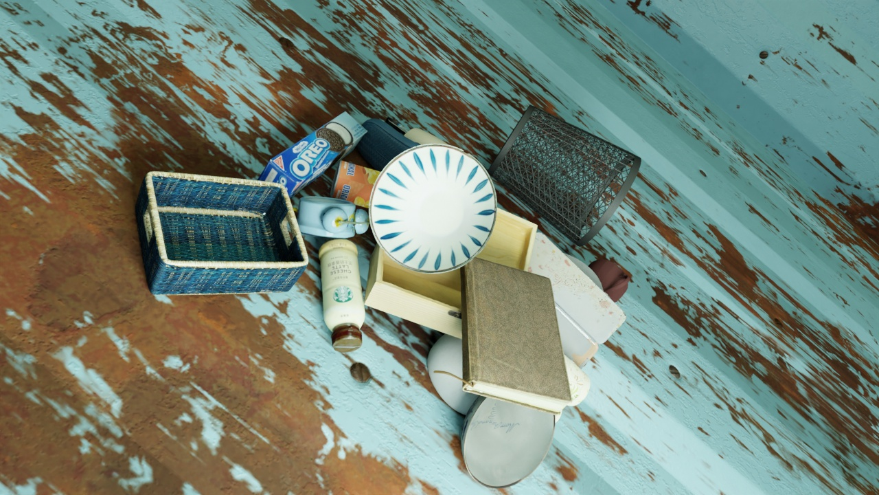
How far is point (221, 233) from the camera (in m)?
0.78
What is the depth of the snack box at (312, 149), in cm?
102.5
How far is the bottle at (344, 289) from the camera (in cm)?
87.4
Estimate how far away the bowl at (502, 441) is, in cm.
85.7
